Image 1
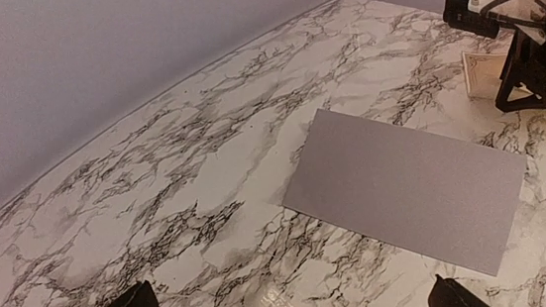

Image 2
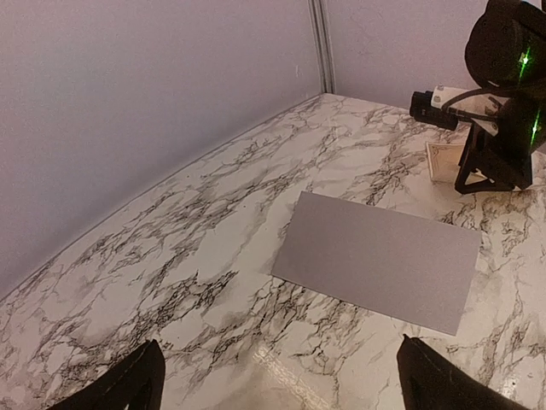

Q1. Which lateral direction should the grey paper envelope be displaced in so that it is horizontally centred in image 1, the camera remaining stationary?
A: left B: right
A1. A: left

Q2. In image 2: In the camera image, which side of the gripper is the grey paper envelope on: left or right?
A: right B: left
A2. A: right

